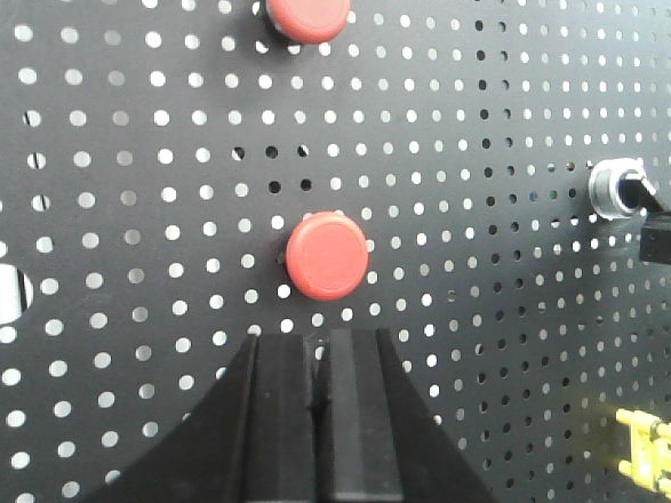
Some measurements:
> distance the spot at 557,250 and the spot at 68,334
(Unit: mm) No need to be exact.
259
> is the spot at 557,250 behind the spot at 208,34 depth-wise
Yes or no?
Yes.
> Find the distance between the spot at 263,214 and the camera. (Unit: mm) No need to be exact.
242
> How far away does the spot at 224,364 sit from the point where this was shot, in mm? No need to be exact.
240
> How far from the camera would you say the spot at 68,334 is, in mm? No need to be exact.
208
